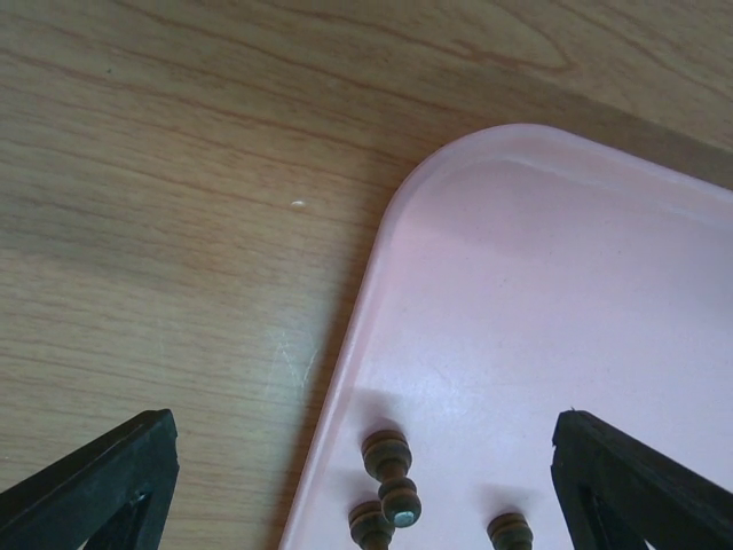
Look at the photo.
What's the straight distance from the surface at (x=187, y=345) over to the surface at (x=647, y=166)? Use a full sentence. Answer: The distance from the surface at (x=187, y=345) to the surface at (x=647, y=166) is 13.1 cm.
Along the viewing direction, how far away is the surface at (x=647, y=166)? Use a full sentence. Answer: The surface at (x=647, y=166) appears at a camera distance of 11.1 cm.
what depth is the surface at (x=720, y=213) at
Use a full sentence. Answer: From the viewpoint of this photo, the surface at (x=720, y=213) is 12.9 cm away.
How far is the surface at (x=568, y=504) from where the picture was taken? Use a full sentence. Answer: The distance from the camera to the surface at (x=568, y=504) is 8.9 cm.
